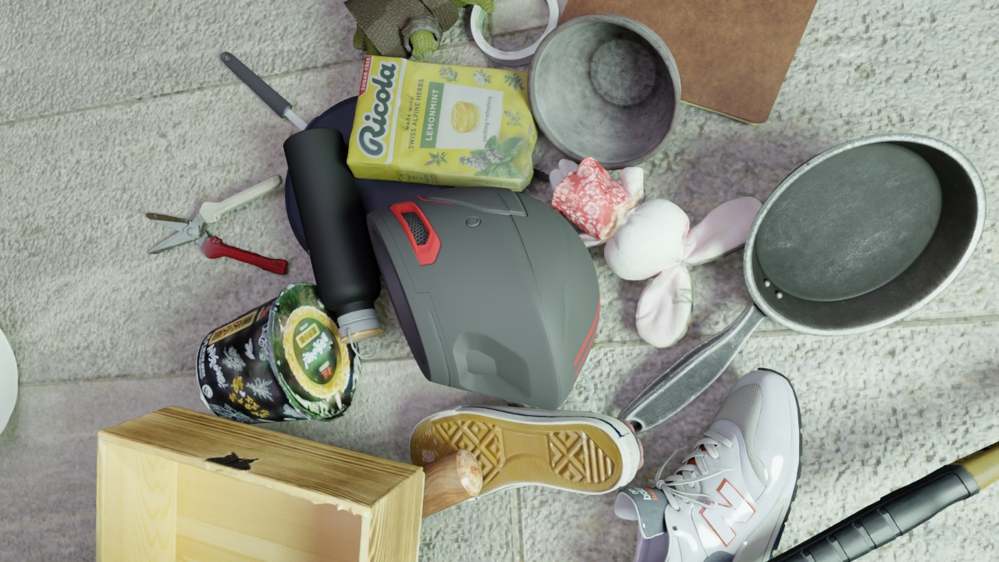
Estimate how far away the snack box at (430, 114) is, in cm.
70.8
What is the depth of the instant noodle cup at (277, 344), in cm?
70.9
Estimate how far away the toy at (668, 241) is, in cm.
65.7
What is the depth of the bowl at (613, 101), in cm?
67.0
